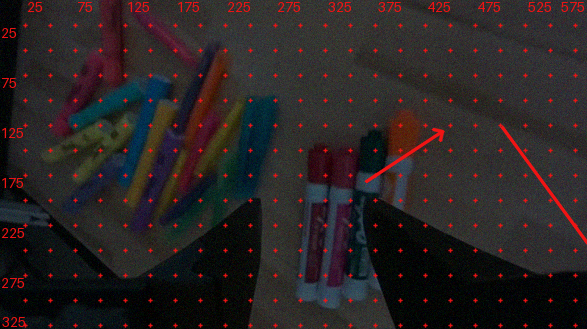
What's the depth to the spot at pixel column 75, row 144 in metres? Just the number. 0.334
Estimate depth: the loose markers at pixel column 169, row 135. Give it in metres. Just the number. 0.275
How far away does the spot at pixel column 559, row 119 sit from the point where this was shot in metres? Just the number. 0.170
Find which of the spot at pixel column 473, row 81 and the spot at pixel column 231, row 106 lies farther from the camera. spot at pixel column 231, row 106
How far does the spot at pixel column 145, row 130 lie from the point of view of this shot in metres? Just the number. 0.286
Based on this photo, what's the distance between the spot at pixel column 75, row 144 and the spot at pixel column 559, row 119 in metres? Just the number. 0.420
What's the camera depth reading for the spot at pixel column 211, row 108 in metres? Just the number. 0.267
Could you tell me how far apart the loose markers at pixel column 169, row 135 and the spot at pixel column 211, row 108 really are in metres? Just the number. 0.046
